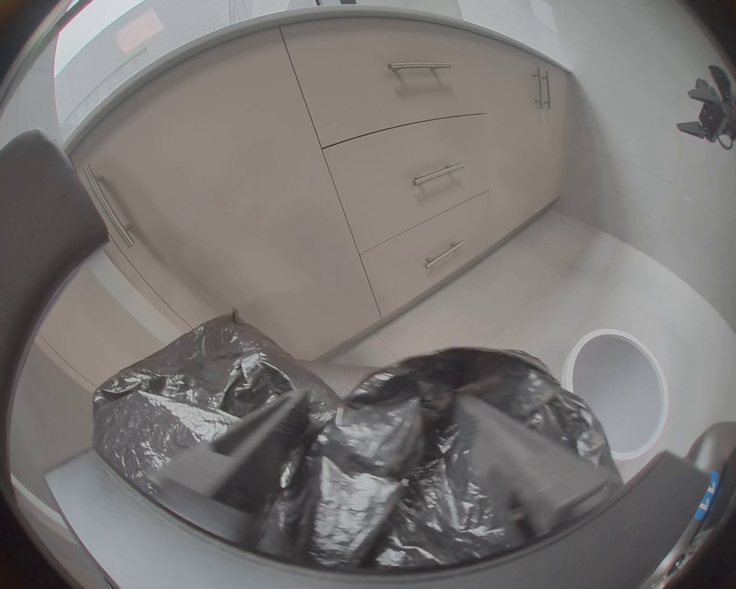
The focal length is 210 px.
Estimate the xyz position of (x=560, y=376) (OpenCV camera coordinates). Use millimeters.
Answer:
(515, 226, 412)

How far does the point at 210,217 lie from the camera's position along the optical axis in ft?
0.883

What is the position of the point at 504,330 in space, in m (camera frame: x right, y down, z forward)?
(0.418, 0.113, 0.567)

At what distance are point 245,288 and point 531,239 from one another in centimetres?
113.8

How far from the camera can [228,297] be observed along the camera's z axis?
35.1 cm

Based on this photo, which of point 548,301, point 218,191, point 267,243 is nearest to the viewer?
point 218,191

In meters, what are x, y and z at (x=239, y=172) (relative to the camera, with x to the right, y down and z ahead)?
(-0.194, -0.182, 0.257)

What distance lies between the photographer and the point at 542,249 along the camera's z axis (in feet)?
2.453

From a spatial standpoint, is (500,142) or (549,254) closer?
(500,142)

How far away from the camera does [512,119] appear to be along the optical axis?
0.415 meters

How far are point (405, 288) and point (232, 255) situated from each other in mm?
428

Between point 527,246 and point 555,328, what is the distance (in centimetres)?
45.3

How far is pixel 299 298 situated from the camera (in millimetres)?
430

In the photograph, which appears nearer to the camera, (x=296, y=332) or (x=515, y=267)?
(x=296, y=332)

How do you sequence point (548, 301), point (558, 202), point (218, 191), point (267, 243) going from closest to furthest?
point (218, 191), point (267, 243), point (548, 301), point (558, 202)

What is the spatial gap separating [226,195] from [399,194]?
1.059ft

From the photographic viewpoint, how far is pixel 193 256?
284 millimetres

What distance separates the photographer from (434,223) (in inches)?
19.64

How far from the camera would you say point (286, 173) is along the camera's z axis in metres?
0.293

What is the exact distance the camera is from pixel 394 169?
0.372 meters

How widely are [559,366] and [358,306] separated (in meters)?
0.587

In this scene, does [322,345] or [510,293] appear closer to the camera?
[322,345]

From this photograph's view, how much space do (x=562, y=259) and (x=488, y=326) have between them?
1.698 ft
